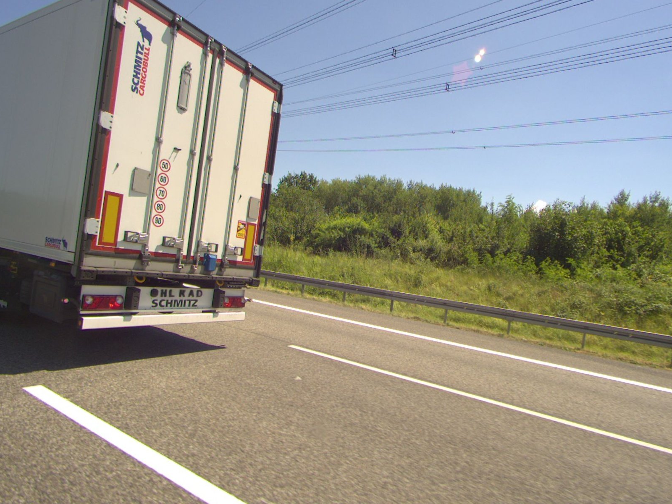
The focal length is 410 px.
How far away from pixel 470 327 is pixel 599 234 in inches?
652

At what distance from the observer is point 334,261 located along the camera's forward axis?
2058 cm

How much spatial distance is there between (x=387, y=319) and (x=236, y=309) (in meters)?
7.87

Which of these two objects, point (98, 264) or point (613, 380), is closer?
point (98, 264)

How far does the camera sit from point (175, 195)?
14.4 ft

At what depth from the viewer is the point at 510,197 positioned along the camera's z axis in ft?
73.9

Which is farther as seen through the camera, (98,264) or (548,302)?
(548,302)

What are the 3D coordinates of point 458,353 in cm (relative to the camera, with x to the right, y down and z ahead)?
(246, 196, 813)

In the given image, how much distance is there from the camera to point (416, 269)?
64.4 ft

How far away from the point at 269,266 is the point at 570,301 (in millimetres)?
13482

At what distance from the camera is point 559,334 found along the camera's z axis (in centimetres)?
1300

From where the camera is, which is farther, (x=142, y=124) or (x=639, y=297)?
(x=639, y=297)

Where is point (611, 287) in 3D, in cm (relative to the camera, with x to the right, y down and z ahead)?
(1095, 136, 1592)

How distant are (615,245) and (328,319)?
70.4ft

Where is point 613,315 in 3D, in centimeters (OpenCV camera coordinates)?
(945, 206, 1360)

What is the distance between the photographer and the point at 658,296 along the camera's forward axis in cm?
1408

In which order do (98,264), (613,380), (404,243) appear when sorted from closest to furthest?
(98,264), (613,380), (404,243)

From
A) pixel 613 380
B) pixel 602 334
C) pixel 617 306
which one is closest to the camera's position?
pixel 613 380

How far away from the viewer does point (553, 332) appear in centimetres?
1305

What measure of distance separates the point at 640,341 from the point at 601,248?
16.0 metres

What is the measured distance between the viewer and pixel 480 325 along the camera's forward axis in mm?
14140

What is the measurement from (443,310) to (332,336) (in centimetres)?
810

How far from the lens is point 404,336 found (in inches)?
369
